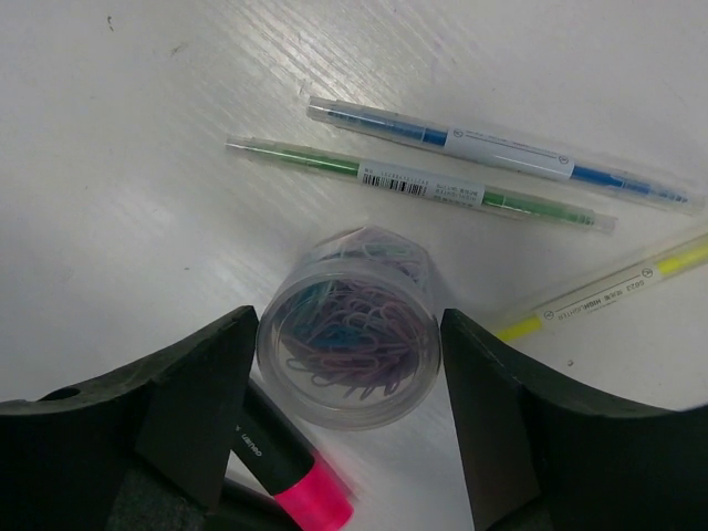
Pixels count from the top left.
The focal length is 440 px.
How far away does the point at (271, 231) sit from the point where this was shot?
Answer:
The camera is 18.1cm from the point at (271, 231).
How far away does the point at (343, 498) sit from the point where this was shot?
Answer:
The camera is 20.6cm from the point at (343, 498).
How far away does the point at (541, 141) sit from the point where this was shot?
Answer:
The camera is 16.5cm from the point at (541, 141).
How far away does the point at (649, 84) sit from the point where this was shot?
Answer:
The camera is 15.8cm from the point at (649, 84).
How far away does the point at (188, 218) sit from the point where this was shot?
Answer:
The camera is 18.2cm from the point at (188, 218).
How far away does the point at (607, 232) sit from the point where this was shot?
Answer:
The camera is 17.2cm from the point at (607, 232).
